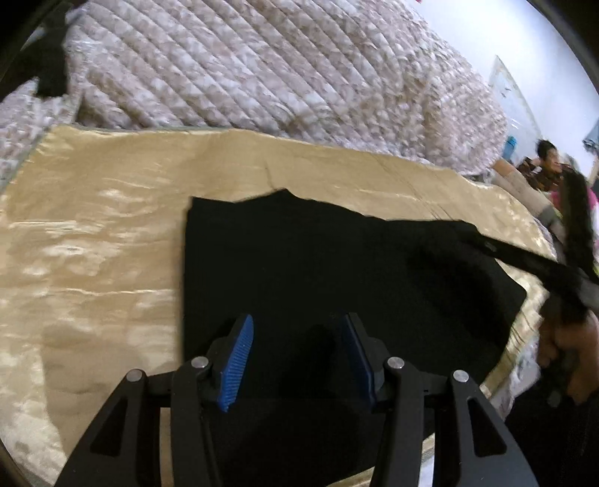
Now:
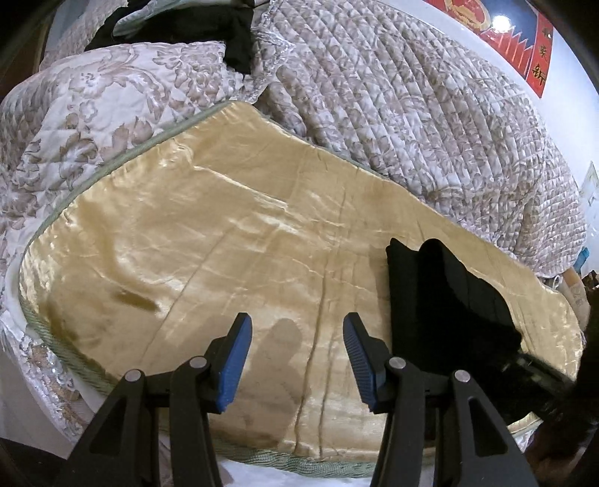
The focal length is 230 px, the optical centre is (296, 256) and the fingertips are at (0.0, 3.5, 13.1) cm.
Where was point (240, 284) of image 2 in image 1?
[25, 341]
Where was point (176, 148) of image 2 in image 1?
out of view
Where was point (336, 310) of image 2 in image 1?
[104, 336]
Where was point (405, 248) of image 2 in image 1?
[215, 204]
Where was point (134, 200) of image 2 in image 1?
out of view
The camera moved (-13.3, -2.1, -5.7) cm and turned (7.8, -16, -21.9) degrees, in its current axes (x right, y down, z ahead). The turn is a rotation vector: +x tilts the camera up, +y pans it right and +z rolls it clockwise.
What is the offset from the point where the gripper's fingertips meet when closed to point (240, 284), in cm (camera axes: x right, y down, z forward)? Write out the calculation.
In image 1: (25, 341)
Lens distortion: too large to triangulate
Depth ≈ 16.5 cm
Right of the camera = (x - centre x) × depth / focal length = (240 - 296) × 16.5 / 230 = -4.0 cm
Down from the camera = (y - centre y) × depth / focal length = (284 - 256) × 16.5 / 230 = 2.0 cm
From the fingertips = (right, down, depth) - fingertips = (-4.0, 2.0, 16.5) - (0.0, 3.5, 13.1) = (-4.0, -1.5, 3.4) cm
If I closed now, would that point be between the fingertips? no
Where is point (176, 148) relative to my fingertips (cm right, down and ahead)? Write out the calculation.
In image 1: out of view, so can't triangulate
Depth ≈ 22.8 cm
Right of the camera ≈ -14.5 cm
Down from the camera ≈ -13.1 cm
From the fingertips = (right, down, depth) - fingertips = (-14.5, -13.1, 22.8) - (0.0, 3.5, 13.1) = (-14.5, -16.6, 9.7) cm
If I closed now, would that point be between the fingertips? no
